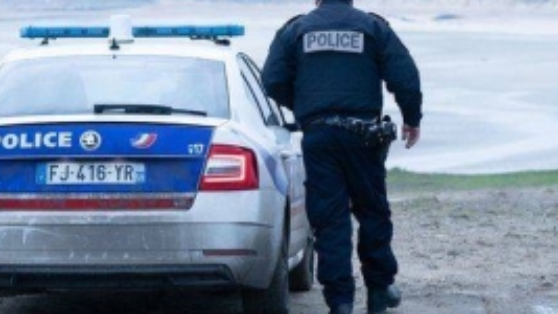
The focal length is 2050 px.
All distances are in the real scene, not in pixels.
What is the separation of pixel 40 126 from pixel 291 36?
1.69m

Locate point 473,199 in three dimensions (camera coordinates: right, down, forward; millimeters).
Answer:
(2428, 535, 25703)

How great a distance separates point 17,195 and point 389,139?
2.24 metres

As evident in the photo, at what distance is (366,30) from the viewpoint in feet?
37.9

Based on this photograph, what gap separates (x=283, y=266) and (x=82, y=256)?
1.34 m

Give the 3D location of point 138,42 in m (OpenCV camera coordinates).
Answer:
(-0.82, -0.67, 12.04)

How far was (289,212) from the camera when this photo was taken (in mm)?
11700

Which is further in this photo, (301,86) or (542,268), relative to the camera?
(542,268)

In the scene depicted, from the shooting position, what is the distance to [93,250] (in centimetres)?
1054

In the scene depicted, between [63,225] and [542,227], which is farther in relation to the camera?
[542,227]

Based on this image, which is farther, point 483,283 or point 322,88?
point 483,283

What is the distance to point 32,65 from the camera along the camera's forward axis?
1153 cm

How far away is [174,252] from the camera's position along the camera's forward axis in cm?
1058

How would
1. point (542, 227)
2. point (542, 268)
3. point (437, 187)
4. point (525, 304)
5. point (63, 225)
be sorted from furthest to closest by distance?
point (437, 187)
point (542, 227)
point (542, 268)
point (525, 304)
point (63, 225)

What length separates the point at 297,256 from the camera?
41.8 ft

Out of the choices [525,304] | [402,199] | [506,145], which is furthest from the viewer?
[506,145]

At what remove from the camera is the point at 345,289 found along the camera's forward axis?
11.6 metres

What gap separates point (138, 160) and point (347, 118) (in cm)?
147

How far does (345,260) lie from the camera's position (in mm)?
11614

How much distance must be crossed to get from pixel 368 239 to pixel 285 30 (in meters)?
1.31

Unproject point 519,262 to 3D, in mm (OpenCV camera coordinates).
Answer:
(1786, 784, 15302)

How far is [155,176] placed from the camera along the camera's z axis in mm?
10586

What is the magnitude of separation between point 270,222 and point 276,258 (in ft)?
1.09
